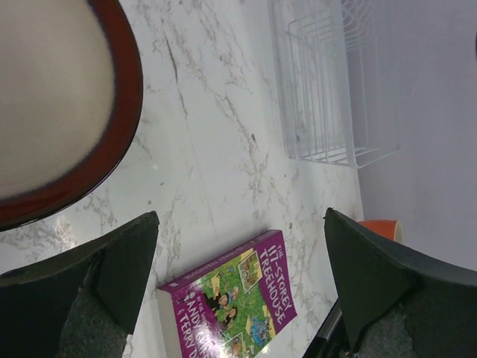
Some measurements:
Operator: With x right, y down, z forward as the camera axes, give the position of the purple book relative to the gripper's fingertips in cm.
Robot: (-1.4, 12.2, 17.5)
